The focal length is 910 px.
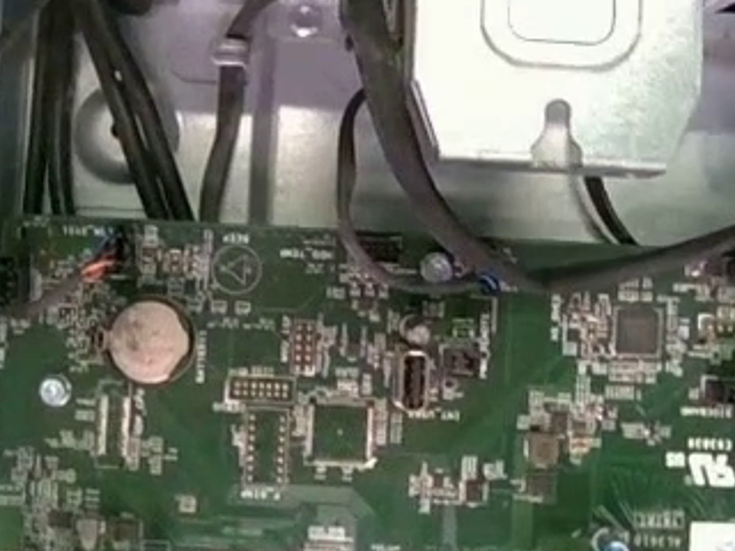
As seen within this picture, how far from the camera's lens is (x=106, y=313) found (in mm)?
228

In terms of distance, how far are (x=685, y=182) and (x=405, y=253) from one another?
0.08m

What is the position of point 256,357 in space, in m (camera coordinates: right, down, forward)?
(-0.028, 0.021, 0.231)

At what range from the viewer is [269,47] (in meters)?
0.24

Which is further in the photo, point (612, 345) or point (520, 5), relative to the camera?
point (612, 345)

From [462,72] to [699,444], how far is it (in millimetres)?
135

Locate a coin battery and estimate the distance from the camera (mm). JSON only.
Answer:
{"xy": [150, 338], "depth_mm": 223}

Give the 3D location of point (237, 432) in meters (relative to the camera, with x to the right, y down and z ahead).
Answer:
(-0.033, 0.040, 0.231)

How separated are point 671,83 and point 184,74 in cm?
14.0

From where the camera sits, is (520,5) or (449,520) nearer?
(520,5)

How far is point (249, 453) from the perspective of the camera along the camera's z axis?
9.10 inches

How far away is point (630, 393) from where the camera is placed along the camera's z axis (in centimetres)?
23.7

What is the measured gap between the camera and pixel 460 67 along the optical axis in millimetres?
151

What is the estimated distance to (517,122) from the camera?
0.15m

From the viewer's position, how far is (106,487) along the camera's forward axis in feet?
0.75

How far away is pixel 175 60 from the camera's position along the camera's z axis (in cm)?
24.7

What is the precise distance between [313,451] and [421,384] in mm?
34
